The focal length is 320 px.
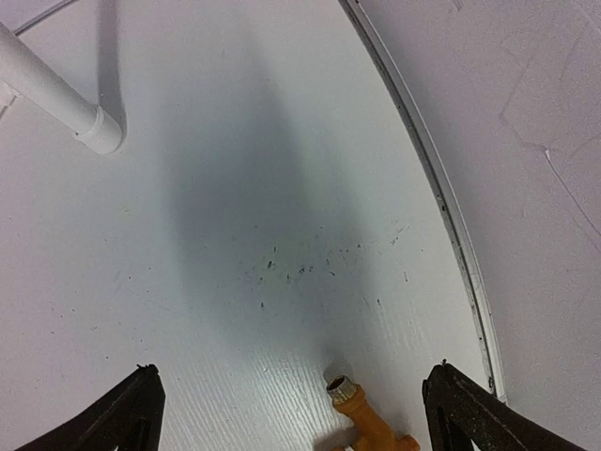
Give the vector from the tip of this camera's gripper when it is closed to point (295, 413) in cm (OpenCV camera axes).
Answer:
(-0.1, 11.0, 15.3)

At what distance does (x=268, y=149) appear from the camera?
272mm

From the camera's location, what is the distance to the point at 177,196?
0.867 feet

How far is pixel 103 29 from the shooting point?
0.288 metres

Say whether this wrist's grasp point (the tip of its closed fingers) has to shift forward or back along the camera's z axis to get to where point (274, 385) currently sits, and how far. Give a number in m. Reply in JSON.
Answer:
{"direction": "forward", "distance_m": 0.155}

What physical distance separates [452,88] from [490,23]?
0.075 metres

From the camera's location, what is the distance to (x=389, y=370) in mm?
254

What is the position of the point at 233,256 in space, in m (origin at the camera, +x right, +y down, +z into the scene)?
(-0.049, 0.024, 0.260)

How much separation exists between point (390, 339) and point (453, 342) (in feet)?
0.209

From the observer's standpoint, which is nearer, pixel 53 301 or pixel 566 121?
pixel 566 121

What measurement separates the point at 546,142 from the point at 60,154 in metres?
0.416

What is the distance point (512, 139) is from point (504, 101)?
0.028 meters

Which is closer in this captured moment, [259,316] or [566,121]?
[566,121]

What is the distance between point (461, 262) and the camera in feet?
0.882

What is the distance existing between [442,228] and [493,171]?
70 mm

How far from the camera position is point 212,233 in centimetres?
26.1

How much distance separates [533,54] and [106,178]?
1.154 ft

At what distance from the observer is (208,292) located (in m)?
0.255

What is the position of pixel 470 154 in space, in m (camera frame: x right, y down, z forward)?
(0.151, -0.061, 0.246)

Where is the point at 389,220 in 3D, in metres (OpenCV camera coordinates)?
(0.081, -0.005, 0.269)

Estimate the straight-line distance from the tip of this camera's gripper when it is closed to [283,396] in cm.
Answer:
18.1

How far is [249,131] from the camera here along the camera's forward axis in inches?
10.79

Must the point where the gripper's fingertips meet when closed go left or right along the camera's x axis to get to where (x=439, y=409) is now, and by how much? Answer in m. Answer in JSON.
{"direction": "right", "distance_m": 0.046}

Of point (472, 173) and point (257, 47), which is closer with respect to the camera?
point (472, 173)

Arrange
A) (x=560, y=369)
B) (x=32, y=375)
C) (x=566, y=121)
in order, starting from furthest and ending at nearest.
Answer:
(x=32, y=375) → (x=560, y=369) → (x=566, y=121)

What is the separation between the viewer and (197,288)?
0.255 m

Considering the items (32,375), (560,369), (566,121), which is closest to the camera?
(566,121)
